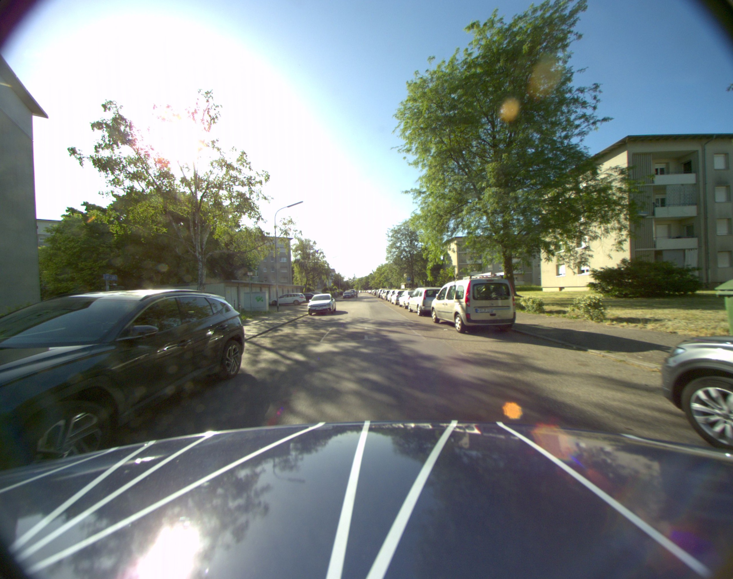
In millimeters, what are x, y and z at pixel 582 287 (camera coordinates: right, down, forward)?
(22301, -451, 26775)

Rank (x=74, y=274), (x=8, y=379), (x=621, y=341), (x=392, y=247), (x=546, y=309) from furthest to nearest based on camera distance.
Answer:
(x=392, y=247), (x=74, y=274), (x=546, y=309), (x=621, y=341), (x=8, y=379)

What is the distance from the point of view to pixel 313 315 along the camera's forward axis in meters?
18.9

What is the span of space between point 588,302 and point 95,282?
4349cm

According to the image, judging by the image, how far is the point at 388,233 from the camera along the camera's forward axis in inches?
2376

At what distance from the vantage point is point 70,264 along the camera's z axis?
29025 millimetres

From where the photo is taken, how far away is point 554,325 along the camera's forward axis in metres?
8.97

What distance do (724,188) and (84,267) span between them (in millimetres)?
60960

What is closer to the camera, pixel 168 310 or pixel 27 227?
pixel 168 310

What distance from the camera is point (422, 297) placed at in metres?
14.1

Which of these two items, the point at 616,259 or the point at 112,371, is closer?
the point at 112,371

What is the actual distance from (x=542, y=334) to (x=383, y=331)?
508 cm

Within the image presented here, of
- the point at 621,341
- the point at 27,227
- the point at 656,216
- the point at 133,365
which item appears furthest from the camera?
the point at 656,216

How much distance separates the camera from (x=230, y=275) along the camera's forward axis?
147 ft

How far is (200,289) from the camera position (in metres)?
19.4

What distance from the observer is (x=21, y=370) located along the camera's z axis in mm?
2193

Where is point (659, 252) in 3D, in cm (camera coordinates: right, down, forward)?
(2627, -355, 2321)

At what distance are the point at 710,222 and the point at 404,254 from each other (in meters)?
45.1

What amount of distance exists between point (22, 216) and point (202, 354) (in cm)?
2626

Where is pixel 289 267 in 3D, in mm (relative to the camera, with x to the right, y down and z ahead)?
(-21095, -6658, 69499)

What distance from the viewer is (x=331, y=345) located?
7946 millimetres

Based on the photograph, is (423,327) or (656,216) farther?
(656,216)

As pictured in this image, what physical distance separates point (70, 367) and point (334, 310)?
16489 mm
